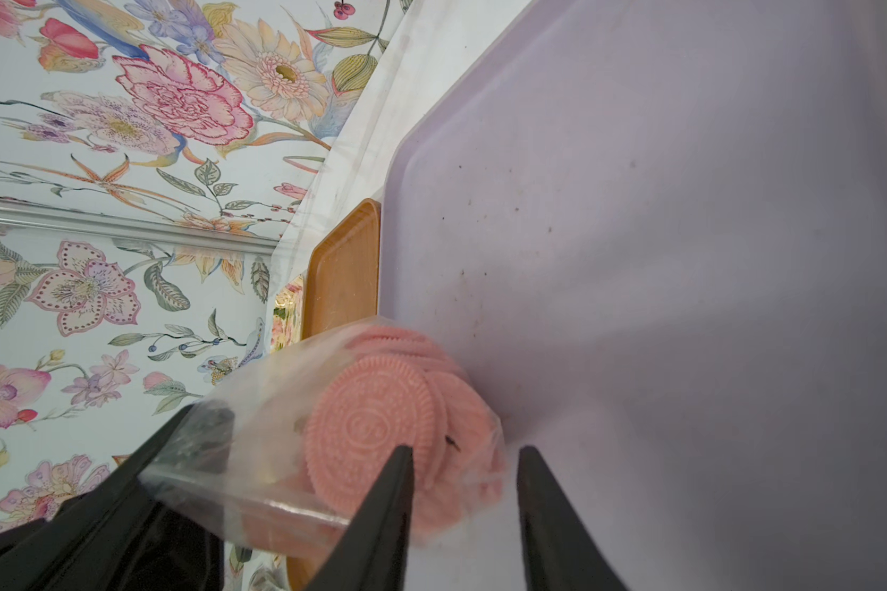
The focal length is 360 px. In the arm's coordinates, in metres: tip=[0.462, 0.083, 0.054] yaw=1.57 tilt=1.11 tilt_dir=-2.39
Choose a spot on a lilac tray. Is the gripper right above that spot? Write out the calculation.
Lilac tray: pixel (684, 239)
Where the gripper would land: (467, 472)
Error right in the image: about 0.047 m
Error up in the image: about 0.056 m
Image right, in the arm's axes = (cos(yaw), sin(yaw)) = (cos(1.57), sin(1.57)) = (0.001, 1.000)
Image up, in the arm's axes = (-sin(yaw), cos(yaw)) = (-1.000, 0.001)
Move = error right * image right + error up * image up = 0.047 * (0.001, 1.000) + 0.056 * (-1.000, 0.001) = (-0.056, 0.047) m
New position = tip + move = (0.462, 0.083) + (-0.056, 0.047) = (0.406, 0.130) m
Distance to move = sqrt((-0.056)^2 + 0.047^2) = 0.073 m
Lined up (within 0.02 m)? 0.073 >= 0.02, so no
